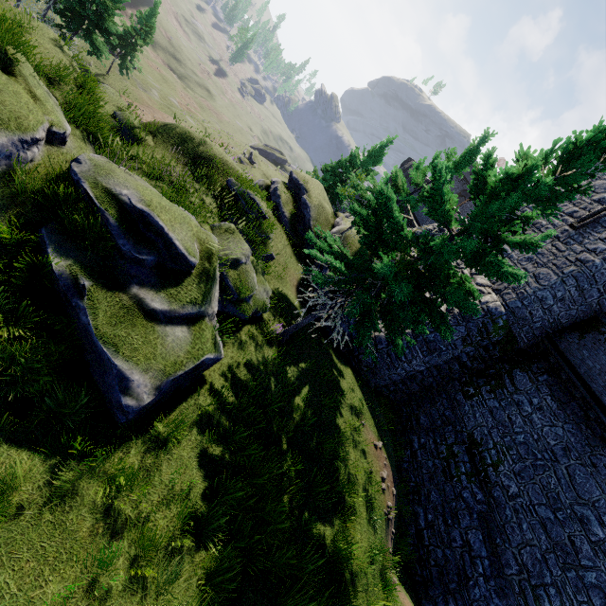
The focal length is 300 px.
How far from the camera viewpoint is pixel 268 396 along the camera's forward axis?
34.2 ft

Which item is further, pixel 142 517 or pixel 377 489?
pixel 377 489

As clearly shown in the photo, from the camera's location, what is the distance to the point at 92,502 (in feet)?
18.4

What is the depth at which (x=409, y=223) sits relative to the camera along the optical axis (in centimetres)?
3394

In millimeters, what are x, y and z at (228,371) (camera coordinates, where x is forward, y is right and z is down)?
(10000, -2453, 2266)

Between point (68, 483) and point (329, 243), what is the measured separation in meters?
9.62

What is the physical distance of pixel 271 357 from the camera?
11164mm

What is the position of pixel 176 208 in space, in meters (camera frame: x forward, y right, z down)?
(8.80, -3.67, -2.74)

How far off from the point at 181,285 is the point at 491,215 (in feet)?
27.3

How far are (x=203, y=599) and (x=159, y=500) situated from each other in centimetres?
194

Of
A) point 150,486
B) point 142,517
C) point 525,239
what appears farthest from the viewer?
point 525,239

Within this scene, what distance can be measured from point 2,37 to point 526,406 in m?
22.4

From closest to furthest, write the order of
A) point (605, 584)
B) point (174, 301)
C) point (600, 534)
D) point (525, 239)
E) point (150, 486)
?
point (150, 486)
point (174, 301)
point (525, 239)
point (605, 584)
point (600, 534)

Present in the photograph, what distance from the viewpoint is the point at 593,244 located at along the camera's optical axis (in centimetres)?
1465

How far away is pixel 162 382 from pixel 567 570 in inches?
624

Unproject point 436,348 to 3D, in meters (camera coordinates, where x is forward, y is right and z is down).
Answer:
(15.80, 6.94, 2.40)

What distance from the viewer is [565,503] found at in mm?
12250

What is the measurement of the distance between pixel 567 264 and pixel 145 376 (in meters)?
18.7

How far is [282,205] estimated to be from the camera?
21203 millimetres

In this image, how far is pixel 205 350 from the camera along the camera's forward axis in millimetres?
8148

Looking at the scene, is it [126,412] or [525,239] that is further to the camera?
[525,239]

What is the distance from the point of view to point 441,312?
10469 mm
